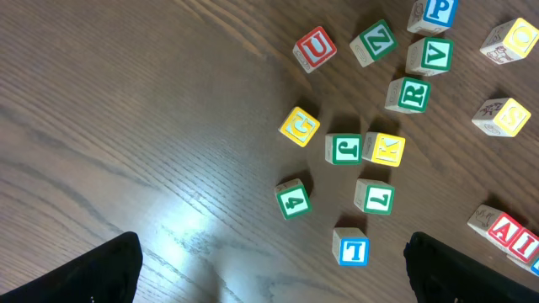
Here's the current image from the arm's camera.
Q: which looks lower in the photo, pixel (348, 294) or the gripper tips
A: Pixel (348, 294).
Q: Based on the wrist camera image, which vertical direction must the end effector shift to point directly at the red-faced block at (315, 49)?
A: Up.
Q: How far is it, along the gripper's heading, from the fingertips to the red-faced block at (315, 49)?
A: About 20.7 cm.
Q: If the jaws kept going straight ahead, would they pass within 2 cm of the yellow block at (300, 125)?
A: No.
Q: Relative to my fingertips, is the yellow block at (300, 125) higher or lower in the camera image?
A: Higher.
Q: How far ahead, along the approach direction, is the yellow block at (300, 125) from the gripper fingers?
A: About 18.1 cm.
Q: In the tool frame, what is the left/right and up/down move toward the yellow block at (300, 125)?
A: Right 2.8 cm; down 2.3 cm.
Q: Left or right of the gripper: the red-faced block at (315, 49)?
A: Right.
